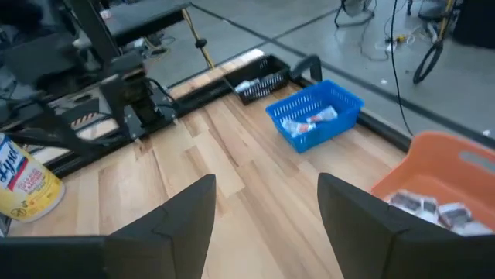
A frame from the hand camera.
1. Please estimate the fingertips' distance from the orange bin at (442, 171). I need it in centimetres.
around 36.1 centimetres
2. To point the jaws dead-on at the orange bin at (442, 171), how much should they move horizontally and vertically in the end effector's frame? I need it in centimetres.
26.8 centimetres right / 10.7 centimetres down
